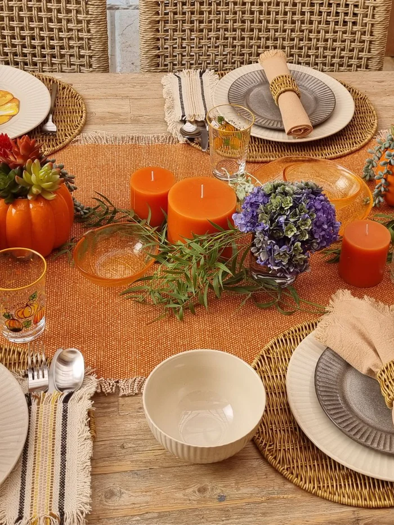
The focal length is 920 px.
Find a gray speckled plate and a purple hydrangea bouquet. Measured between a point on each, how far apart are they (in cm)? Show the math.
Gray speckled plate: at (267, 106), depth ≈ 177.5 cm
Purple hydrangea bouquet: at (287, 225), depth ≈ 134.7 cm
Gap in the image plane ≈ 24.7 cm
Depth gap = 177.5 − 134.7 = 42.8 cm
Straight-line distance = √(gap in the image plane² + depth gap²) = √(24.7² + 42.8²) = 49.4 cm
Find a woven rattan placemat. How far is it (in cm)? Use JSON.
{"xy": [323, 146], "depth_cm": 171.8}
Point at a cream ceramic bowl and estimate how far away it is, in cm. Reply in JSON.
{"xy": [204, 405], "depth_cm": 127.4}
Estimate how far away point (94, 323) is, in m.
1.391
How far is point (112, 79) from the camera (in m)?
1.888
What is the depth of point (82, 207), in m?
1.548
